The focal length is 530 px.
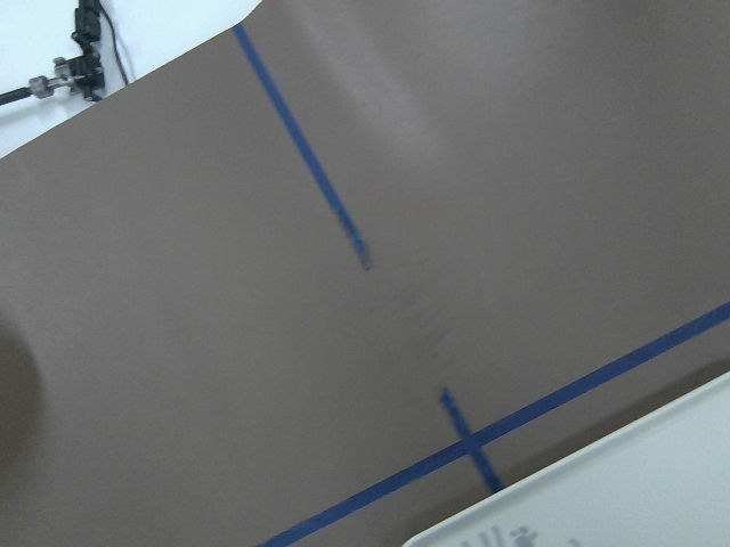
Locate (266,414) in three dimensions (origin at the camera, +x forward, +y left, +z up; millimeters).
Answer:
(396, 74, -103)

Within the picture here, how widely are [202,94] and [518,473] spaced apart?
39.4cm

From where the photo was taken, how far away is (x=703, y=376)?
0.354 meters

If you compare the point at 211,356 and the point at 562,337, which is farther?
the point at 211,356

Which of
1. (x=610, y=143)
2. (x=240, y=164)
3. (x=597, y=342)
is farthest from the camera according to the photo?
(x=240, y=164)

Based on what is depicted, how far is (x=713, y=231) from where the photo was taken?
0.370 metres

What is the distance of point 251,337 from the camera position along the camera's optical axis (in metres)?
0.409

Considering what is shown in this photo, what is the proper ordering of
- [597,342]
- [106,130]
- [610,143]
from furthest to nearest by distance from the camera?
[106,130] → [610,143] → [597,342]

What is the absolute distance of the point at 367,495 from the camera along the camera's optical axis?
1.225 ft

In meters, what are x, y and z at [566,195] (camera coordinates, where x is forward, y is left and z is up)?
(0.392, -0.148, 0.060)

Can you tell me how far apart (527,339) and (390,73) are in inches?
9.38

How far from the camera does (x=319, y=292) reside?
16.05 inches

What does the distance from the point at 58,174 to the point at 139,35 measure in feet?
0.708

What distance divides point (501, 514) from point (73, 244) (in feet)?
1.308

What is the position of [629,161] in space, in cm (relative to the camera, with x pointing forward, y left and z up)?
(39.0, -19.4, 8.5)

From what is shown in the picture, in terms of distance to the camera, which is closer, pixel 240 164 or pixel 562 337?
pixel 562 337

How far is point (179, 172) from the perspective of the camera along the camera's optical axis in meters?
0.448

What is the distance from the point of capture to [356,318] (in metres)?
0.399

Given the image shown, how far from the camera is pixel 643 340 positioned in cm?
36.4

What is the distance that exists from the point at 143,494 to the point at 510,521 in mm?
268

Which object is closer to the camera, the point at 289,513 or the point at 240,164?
the point at 289,513

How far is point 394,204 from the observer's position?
41.2 centimetres

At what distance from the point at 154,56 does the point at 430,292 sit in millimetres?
418
